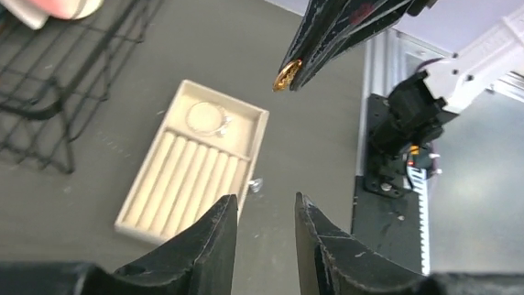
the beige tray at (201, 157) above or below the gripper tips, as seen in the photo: above
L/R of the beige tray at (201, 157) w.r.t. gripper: left
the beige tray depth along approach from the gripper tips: 229 mm
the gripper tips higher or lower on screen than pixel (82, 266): higher
